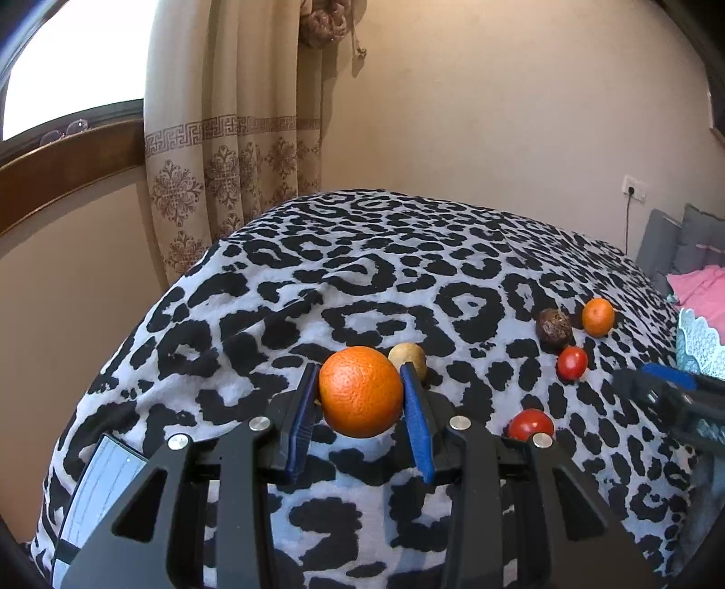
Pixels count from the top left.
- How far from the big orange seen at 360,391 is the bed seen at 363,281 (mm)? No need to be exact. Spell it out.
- one hundred sixty-six millimetres
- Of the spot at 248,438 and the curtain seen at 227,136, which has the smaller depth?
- the spot at 248,438
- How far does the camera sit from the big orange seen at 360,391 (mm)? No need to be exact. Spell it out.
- ninety-nine millimetres
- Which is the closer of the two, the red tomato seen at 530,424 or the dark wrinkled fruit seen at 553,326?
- the red tomato
